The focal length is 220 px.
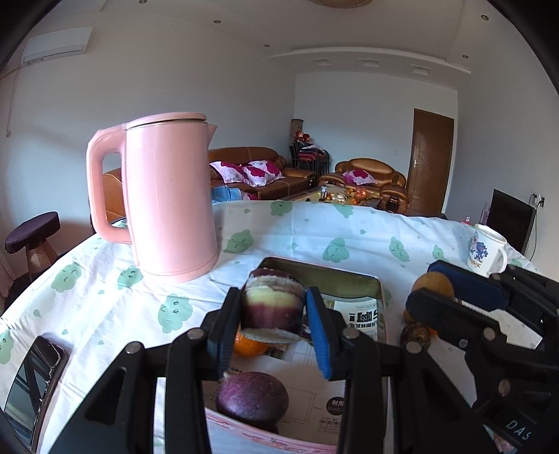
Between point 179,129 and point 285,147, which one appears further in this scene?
point 285,147

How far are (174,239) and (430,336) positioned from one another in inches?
14.03

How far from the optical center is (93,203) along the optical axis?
207 mm

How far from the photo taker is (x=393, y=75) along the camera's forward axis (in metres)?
2.789

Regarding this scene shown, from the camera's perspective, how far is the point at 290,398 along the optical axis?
0.143 m

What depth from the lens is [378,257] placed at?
14.31 inches

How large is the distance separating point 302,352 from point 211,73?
3.329m

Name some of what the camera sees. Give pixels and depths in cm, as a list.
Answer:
- tin [349,279]: 24.9 cm

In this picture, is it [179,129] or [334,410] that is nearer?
[334,410]

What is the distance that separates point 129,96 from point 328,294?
2.599 metres

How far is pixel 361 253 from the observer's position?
0.373 meters

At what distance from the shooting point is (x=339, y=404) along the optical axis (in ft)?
0.441

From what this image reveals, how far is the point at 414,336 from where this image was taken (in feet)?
0.576

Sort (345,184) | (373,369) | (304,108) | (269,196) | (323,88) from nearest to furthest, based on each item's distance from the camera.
(373,369) < (269,196) < (345,184) < (323,88) < (304,108)

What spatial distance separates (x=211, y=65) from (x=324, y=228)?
315.7 centimetres

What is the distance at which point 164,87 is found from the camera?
1807mm

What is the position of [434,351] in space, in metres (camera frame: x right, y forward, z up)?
(0.188, 0.171, -0.132)

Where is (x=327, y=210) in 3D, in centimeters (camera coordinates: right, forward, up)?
(11.1, 42.7, 5.9)
